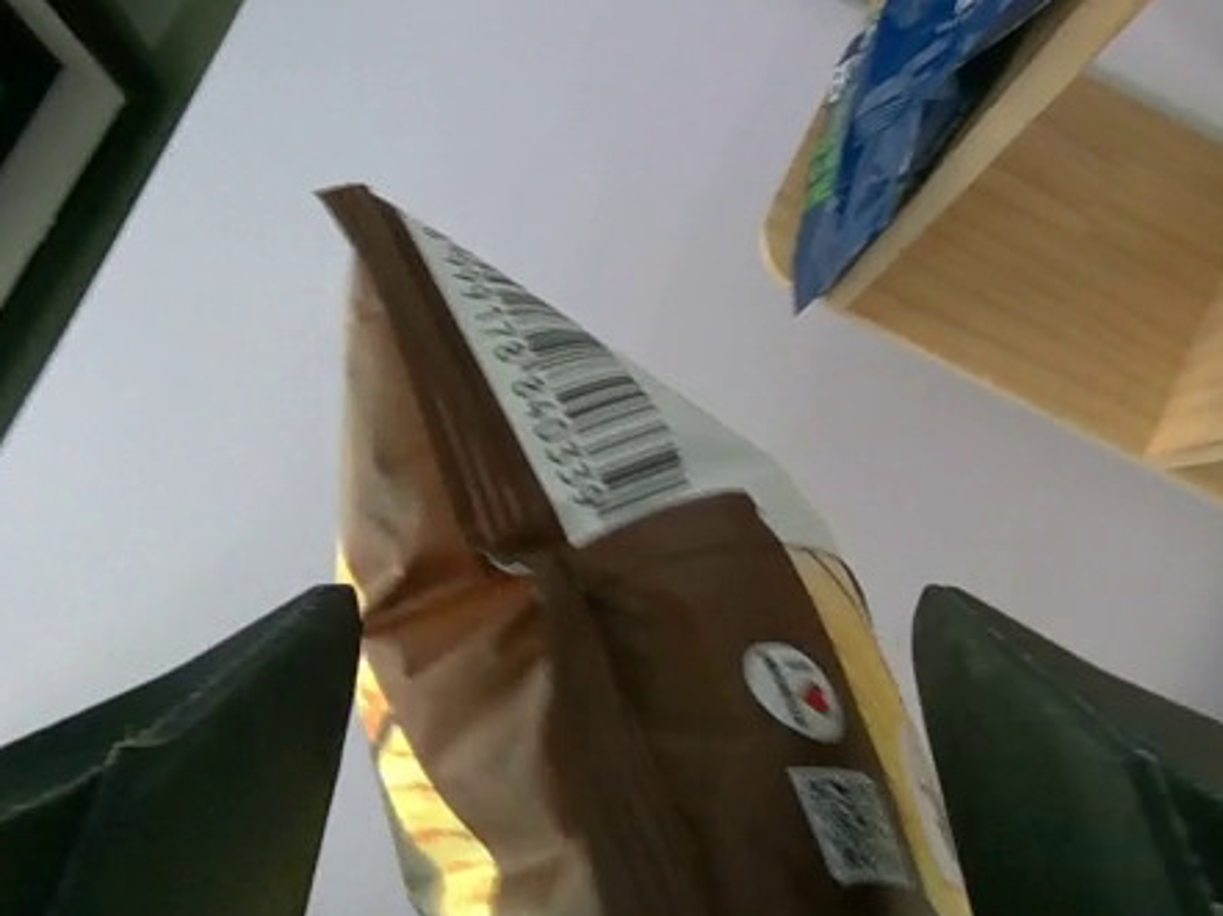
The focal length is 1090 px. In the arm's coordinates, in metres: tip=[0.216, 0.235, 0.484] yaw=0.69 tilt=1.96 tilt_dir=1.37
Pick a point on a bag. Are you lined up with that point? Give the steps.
Bag: pixel (654, 767)
Going straight down, the gripper lands at: (631, 615)
Offset right in the image ≈ -0.014 m (measured parallel to the ground, though from here the point appears right of the landing spot)
Offset up in the image ≈ -0.020 m
Image right, in the arm's axes = (cos(yaw), sin(yaw)) = (cos(0.69), sin(0.69)) = (0.771, 0.637)
Image up, in the arm's axes = (-sin(yaw), cos(yaw)) = (-0.637, 0.771)
Move = offset right × image right + offset up × image up = -0.014 × (0.771, 0.637) + (-0.020) × (-0.637, 0.771) = (0.002, -0.024) m
Goal = tip + move = (0.216, 0.235) + (0.002, -0.024) = (0.218, 0.211) m
Distance to move = √(0.002² + (-0.024)²) = 0.024 m
Lined up (within 0.02 m)? 0.024 ≥ 0.02, so no
